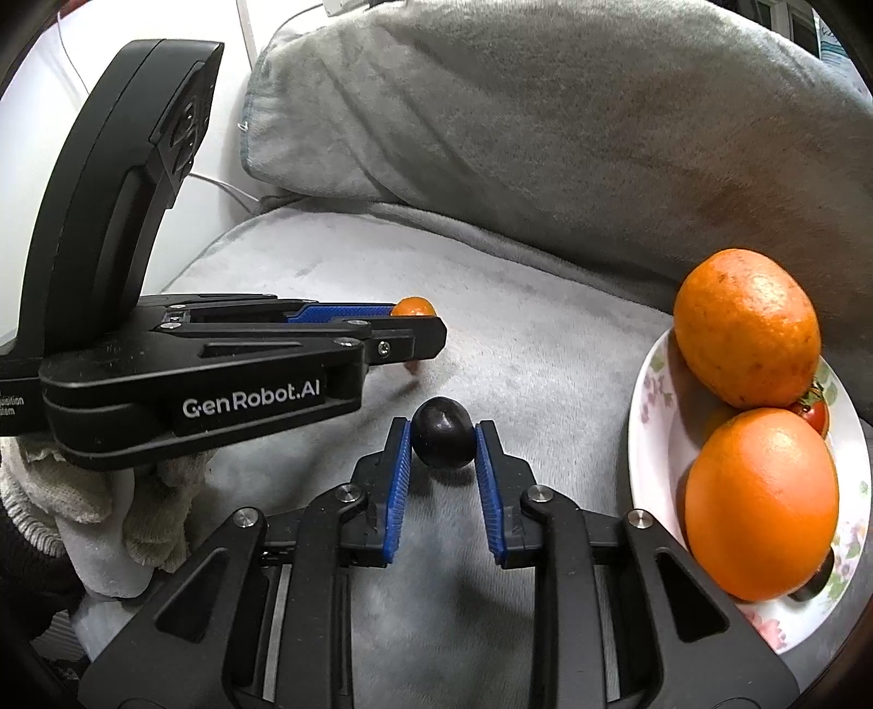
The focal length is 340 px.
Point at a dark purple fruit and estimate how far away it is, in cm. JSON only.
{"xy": [443, 434], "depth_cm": 11.2}
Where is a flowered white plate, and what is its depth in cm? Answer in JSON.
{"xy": [674, 412], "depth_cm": 12.1}
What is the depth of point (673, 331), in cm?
13.1
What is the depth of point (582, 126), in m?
0.135
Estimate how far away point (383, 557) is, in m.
0.065
